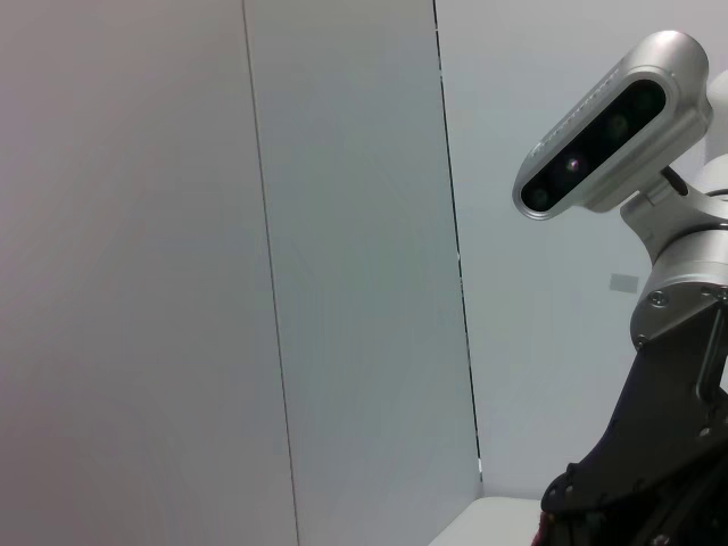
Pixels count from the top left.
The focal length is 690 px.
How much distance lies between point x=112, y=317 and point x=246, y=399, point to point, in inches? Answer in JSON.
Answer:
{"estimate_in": 5.4}
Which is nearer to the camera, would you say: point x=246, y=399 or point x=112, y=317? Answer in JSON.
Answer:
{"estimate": "point x=112, y=317"}
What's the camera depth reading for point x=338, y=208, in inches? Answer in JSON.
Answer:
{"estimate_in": 25.6}
